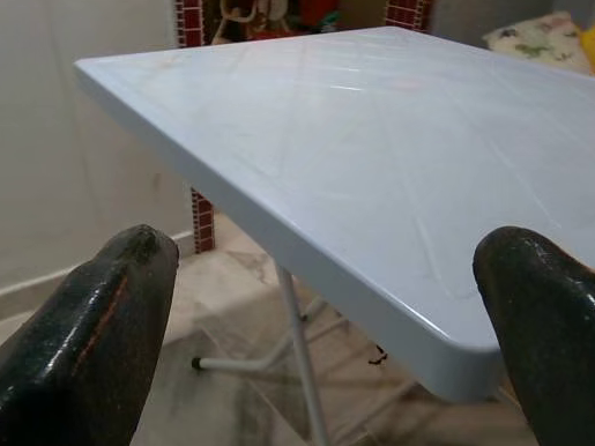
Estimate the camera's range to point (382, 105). Around 635 millimetres.
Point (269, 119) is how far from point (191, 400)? Around 753 millimetres.
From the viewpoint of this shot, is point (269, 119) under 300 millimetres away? No.
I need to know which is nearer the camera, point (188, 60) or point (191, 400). Point (188, 60).
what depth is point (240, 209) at Around 417 millimetres.
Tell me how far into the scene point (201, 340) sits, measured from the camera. Around 1221 millimetres.
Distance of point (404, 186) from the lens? Around 432 millimetres.
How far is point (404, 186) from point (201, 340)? Around 925 millimetres.
